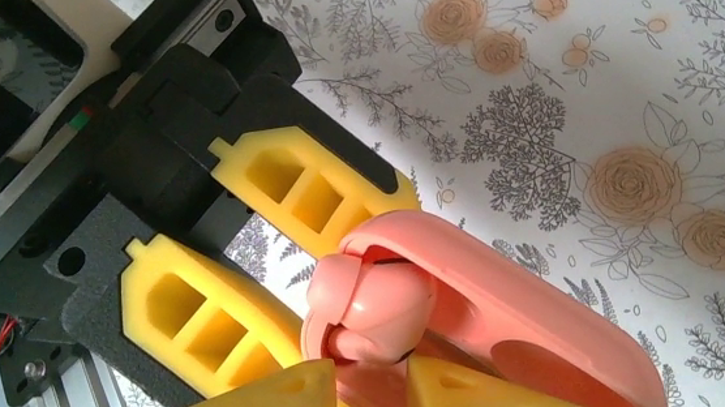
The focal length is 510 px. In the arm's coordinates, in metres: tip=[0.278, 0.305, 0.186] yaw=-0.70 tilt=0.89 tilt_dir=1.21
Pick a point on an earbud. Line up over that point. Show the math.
Earbud: pixel (385, 313)
Spot straight below the gripper: (371, 381)
Gap right in the picture ~ 0.007 m
Gap up in the picture ~ 0.010 m
Picture right, in the arm's axes = (cos(yaw), sin(yaw)) = (cos(-0.70), sin(-0.70)) = (0.765, -0.644)
Picture up, in the arm's axes = (-sin(yaw), cos(yaw)) = (0.644, 0.765)
Move = gap right * picture right + gap up * picture up = 0.007 * (0.765, -0.644) + 0.010 * (0.644, 0.765) = (0.012, 0.003) m
New position = tip + move = (0.278, 0.305) + (0.012, 0.003) = (0.290, 0.308) m
Length of the move = sqrt(0.012**2 + 0.003**2) = 0.012 m
Lined up before the move (within 0.02 m)? 0.012 < 0.02, so yes
